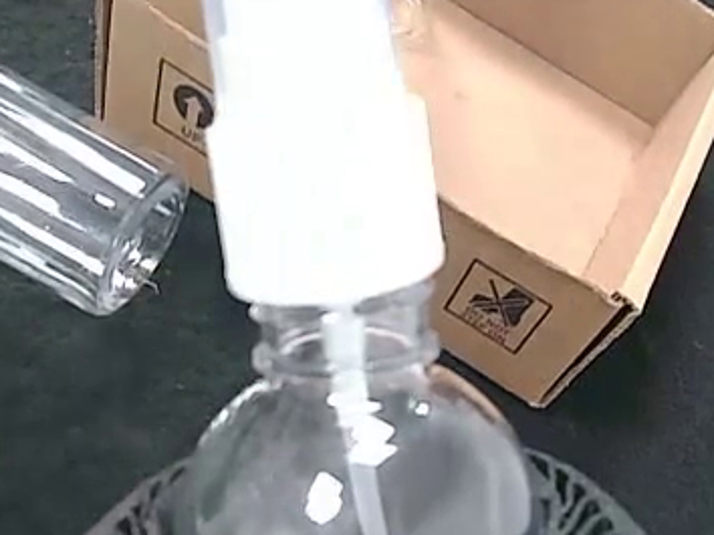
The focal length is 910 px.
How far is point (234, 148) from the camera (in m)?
0.112
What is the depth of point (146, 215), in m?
0.227
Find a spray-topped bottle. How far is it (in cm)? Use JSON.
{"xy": [351, 517], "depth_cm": 11.1}
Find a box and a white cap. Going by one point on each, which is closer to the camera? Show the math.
Box: pixel (575, 79), depth ~ 35.1 cm
White cap: pixel (319, 134), depth ~ 10.8 cm
Compare the depths: 10.8 < 35.1
Answer: white cap
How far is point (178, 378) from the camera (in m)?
0.227
